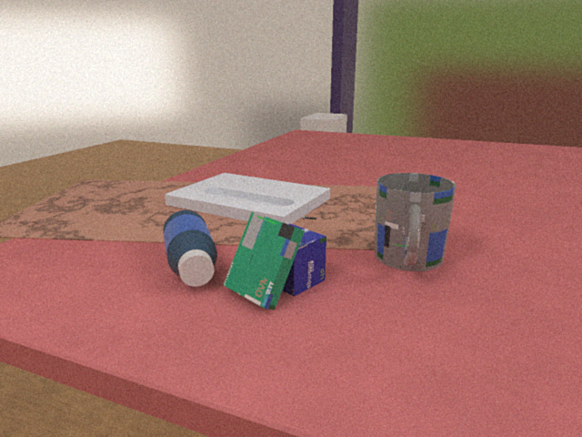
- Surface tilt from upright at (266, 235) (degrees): 31
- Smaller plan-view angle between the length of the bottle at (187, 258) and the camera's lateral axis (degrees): 72
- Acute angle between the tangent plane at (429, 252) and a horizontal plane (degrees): 87
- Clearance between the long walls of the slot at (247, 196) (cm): 3.2
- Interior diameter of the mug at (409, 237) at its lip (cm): 7.3
